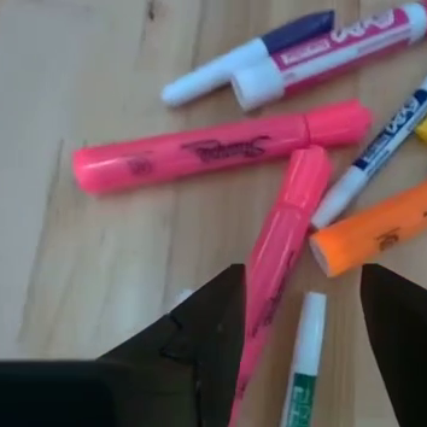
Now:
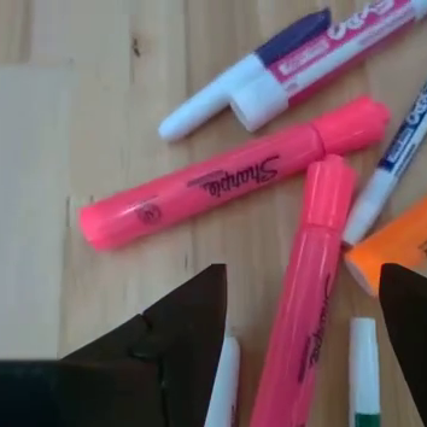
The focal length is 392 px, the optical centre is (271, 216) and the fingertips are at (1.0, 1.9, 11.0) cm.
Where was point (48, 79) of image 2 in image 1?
[61, 23]
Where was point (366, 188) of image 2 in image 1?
[339, 181]
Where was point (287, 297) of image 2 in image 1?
[252, 265]
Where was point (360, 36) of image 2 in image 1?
[359, 44]
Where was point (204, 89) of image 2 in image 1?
[210, 64]
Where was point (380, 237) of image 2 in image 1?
[344, 225]
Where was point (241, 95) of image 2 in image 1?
[243, 76]
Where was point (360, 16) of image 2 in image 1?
[362, 25]
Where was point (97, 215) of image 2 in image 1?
[90, 159]
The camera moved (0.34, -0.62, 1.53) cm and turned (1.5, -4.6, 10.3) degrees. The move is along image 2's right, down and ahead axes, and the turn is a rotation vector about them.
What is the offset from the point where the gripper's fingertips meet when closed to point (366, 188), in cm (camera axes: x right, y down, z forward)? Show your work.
In image 1: (339, 181)
Lens distortion: small
Corrected for the turn = (339, 181) rotated by (-1.5, 4.6, -10.3) degrees = (365, 176)
Shift in y = 176 − 188 = -12 px
Pixels from centre = 176 − 216 = -40 px
Depth = (focal length × move down − pixels from centre × move ahead) ÷ shift = (392 × (-0.62) − (-40) × 1.53) ÷ (-12) = (-243.04 − (-61.2)) ÷ (-12) = -181.84 ÷ (-12) = 15.2 cm
Right of the camera = (x − centre x) × depth ÷ focal length = (366 − 271) × 15.2 ÷ 392 = 3.7 cm
Down from the camera = (y − centre y) × depth ÷ focal length = (188 − 216) × 15.2 ÷ 392 = -1.1 cm
From the fingertips = (right, down, depth) − fingertips = (3.7, -1.1, 15.2) − (1.0, 1.9, 11.0) = (2.7, -3.0, 4.2) cm
Would closing now pinch that exact spot? no
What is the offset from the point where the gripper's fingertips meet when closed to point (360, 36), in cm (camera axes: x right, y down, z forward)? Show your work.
In image 1: (359, 44)
Lens distortion: small
Corrected for the turn = (359, 44) rotated by (-1.5, 4.6, -10.3) degrees = (360, 37)
Shift in y = 37 − 36 = 1 px, too small to triangulate
Depth by eye ≈ 15.6 cm
Right of the camera = (x − centre x) × depth ÷ focal length = (360 − 271) × 15.6 ÷ 392 = 3.5 cm
Down from the camera = (y − centre y) × depth ÷ focal length = (36 − 216) × 15.6 ÷ 392 = -7.2 cm
From the fingertips = (right, down, depth) − fingertips = (3.5, -7.2, 15.6) − (1.0, 1.9, 11.0) = (2.5, -9.1, 4.6) cm
Would closing now pinch that exact spot? no
